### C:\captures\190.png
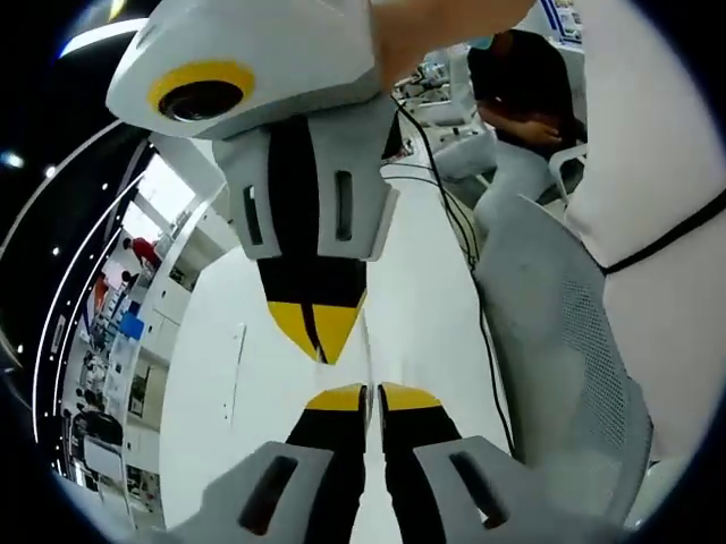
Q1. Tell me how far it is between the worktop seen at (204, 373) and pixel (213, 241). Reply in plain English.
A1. That's roughly 251.5cm.

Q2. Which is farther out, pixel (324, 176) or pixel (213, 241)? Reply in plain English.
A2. Pixel (213, 241) is more distant.

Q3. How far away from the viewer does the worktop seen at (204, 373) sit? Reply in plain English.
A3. 57.4cm or so.

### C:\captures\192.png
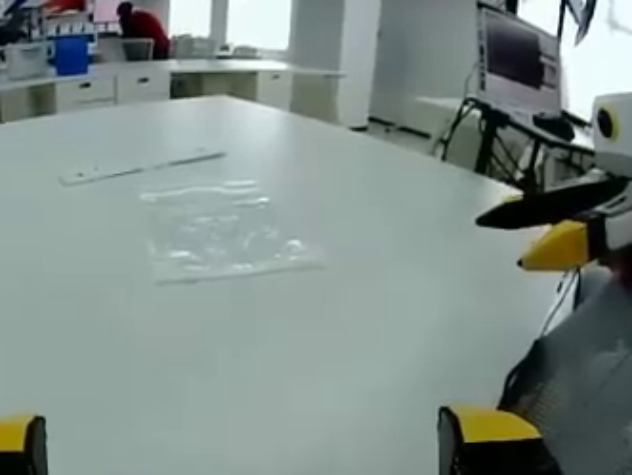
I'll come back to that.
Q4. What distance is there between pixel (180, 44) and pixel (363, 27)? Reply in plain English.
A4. 212.2cm

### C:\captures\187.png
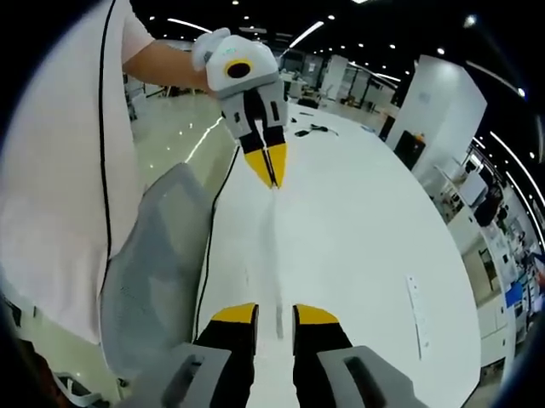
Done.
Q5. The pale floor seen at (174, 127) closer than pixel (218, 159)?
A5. no

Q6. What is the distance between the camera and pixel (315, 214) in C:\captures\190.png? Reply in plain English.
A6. The depth is 10.2cm.

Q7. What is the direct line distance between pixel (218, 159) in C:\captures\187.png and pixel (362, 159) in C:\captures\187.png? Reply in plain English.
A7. Straight line: 191.6cm.

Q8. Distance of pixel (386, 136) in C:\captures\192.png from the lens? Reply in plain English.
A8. It's roughly 467.0cm from the lens.

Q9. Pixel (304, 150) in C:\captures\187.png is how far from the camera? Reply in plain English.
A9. It's about 79.0cm away.

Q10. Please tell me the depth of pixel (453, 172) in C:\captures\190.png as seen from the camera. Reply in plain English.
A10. Roughly 94.7cm from the viewpoint.

